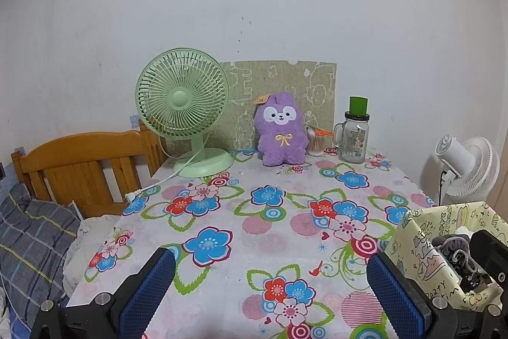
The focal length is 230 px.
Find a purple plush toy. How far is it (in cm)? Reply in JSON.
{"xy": [278, 118], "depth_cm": 60.6}
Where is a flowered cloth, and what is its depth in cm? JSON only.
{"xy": [270, 315], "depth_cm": 24.7}
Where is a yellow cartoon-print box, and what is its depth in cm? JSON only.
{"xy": [409, 249], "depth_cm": 23.6}
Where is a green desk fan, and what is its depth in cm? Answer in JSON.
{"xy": [182, 90], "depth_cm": 43.3}
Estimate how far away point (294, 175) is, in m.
0.575
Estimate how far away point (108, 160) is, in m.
0.695
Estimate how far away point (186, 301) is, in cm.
26.1
